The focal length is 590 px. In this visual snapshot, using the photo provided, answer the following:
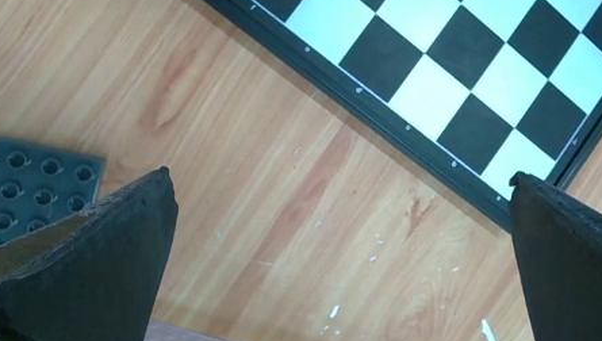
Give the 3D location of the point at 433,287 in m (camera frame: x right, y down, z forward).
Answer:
(0.083, 0.072, 0.365)

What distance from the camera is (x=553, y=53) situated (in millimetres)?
330

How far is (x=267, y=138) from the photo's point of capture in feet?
1.094

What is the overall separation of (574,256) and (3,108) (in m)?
0.290

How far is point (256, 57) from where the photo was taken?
1.065 ft

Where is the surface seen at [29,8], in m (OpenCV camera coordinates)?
(-0.138, -0.083, 0.303)

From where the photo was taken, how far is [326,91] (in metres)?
0.313

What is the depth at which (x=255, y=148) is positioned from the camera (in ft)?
1.093

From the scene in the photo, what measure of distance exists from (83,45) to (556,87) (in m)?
0.267

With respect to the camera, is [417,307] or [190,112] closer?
[190,112]

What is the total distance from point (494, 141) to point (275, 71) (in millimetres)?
133

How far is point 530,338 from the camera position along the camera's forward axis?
0.382 metres

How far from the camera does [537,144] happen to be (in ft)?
1.108

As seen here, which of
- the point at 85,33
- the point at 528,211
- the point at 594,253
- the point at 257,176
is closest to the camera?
the point at 594,253

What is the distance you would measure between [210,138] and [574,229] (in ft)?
0.806

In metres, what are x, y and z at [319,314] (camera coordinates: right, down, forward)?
(0.012, 0.084, 0.355)

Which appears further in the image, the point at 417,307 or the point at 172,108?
the point at 417,307

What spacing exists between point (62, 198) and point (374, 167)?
0.169 m

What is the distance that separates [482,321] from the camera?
1.228 ft

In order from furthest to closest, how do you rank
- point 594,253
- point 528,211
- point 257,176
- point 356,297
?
point 356,297 → point 257,176 → point 528,211 → point 594,253

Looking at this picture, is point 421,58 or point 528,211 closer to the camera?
point 528,211

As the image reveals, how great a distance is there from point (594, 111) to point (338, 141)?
6.19 inches

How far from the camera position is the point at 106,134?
12.57 inches
